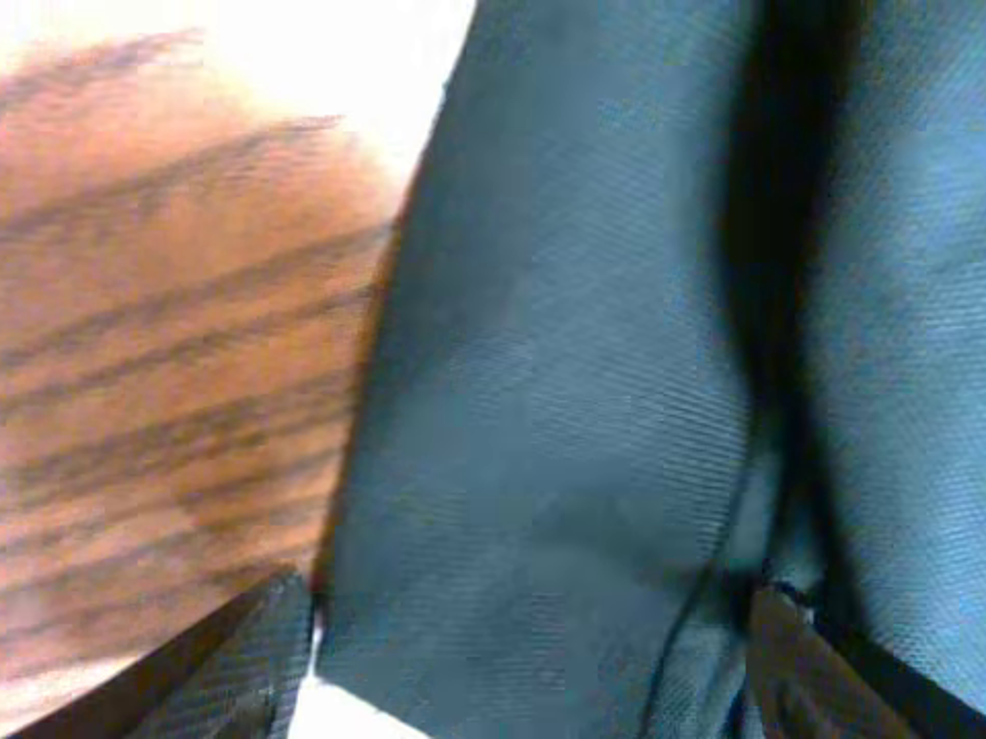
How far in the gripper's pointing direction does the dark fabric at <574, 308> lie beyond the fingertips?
0.015 meters

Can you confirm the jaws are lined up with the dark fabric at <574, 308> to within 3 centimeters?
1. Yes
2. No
2

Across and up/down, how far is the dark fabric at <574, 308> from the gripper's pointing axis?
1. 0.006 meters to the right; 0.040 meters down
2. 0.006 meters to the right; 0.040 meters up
2

